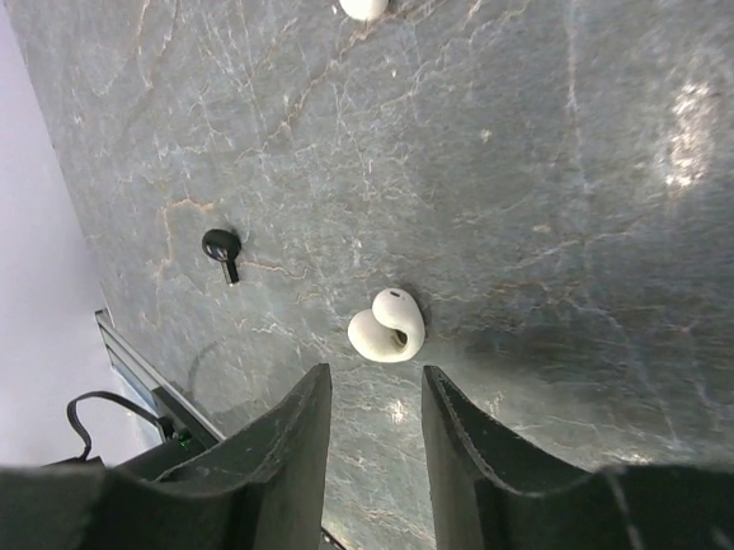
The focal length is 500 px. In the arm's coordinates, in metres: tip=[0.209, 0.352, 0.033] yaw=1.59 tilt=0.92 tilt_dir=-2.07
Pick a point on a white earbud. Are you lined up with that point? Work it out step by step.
White earbud: at (387, 333)
Going straight down, the gripper lands at: (415, 355)
Offset right in the image ≈ -0.012 m
Offset up in the image ≈ 0.003 m
Image right, in the arm's axes = (cos(yaw), sin(yaw)) = (cos(1.59), sin(1.59)) = (-0.019, 1.000)
Image up, in the arm's axes = (-sin(yaw), cos(yaw)) = (-1.000, -0.019)
Move = offset right * image right + offset up * image up = -0.012 * (-0.019, 1.000) + 0.003 * (-1.000, -0.019) = (-0.003, -0.012) m
New position = tip + move = (0.209, 0.352) + (-0.003, -0.012) = (0.206, 0.340) m
Distance to move = sqrt((-0.003)^2 + (-0.012)^2) = 0.012 m
Lined up (within 0.02 m)? 0.012 < 0.02, so yes
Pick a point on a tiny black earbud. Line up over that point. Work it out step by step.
Tiny black earbud: at (221, 244)
Going straight down, the gripper lands at: (415, 355)
Offset right in the image ≈ -0.126 m
Offset up in the image ≈ 0.006 m
Image right, in the arm's axes = (cos(yaw), sin(yaw)) = (cos(1.59), sin(1.59)) = (-0.019, 1.000)
Image up, in the arm's axes = (-sin(yaw), cos(yaw)) = (-1.000, -0.019)
Move = offset right * image right + offset up * image up = -0.126 * (-0.019, 1.000) + 0.006 * (-1.000, -0.019) = (-0.004, -0.126) m
New position = tip + move = (0.209, 0.352) + (-0.004, -0.126) = (0.205, 0.226) m
Distance to move = sqrt((-0.004)^2 + (-0.126)^2) = 0.126 m
Lined up before moving (within 0.02 m)? 0.126 >= 0.02, so no
